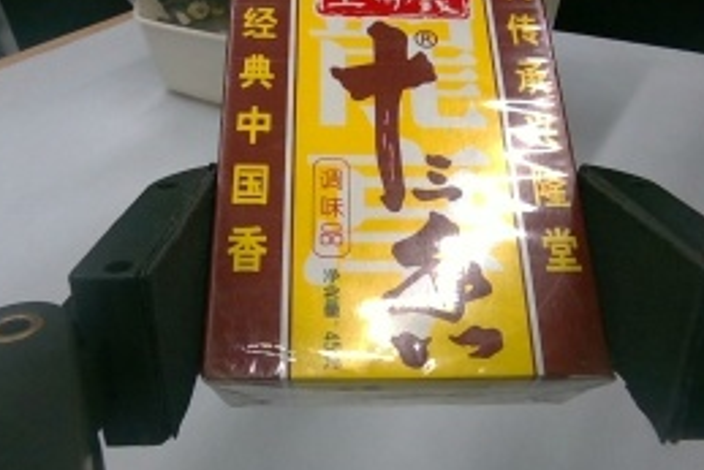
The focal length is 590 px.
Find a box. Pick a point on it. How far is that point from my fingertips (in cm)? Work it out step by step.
Where the fingertips would meet: pixel (387, 216), depth ≈ 10.8 cm
Box: pixel (403, 161), depth ≈ 8.8 cm
Ahead = object depth - fingertip depth = 8.8 - 10.8 = -2.0 cm
Right of the fingertips ≈ 0.2 cm
Down from the fingertips ≈ -0.7 cm
Straight-line distance = √(ahead² + right² + down²) = √((-2.0)² + 0.2² + (-0.7)²) = 2.1 cm
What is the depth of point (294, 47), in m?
0.096
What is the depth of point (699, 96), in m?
0.358
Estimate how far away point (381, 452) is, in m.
0.178
